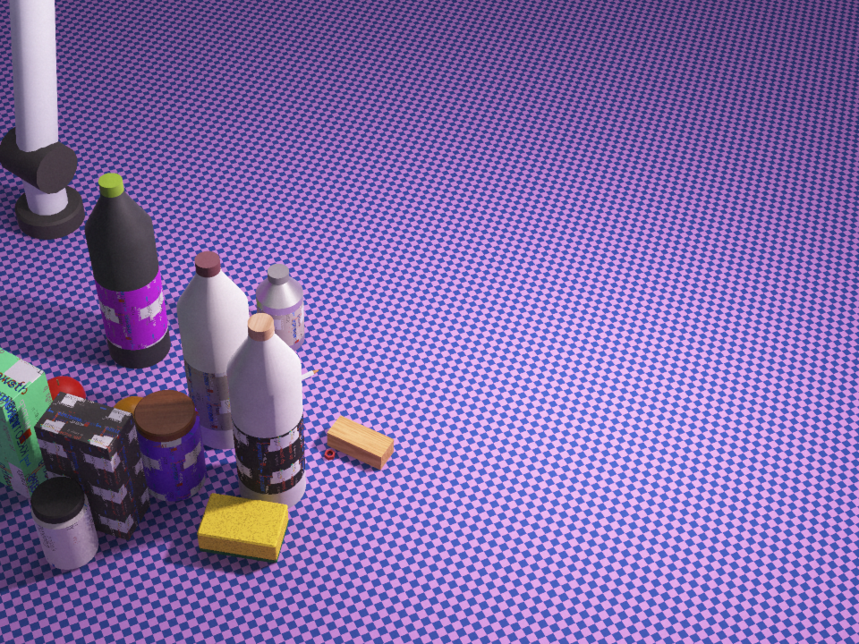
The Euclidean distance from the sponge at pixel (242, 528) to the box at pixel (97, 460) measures 0.20 m.
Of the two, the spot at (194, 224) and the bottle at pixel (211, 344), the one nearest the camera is the bottle at pixel (211, 344).
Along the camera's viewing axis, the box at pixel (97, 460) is 1.44 m out.
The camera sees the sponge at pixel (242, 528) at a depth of 1.52 m.
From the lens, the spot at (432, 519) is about 1.59 m away.
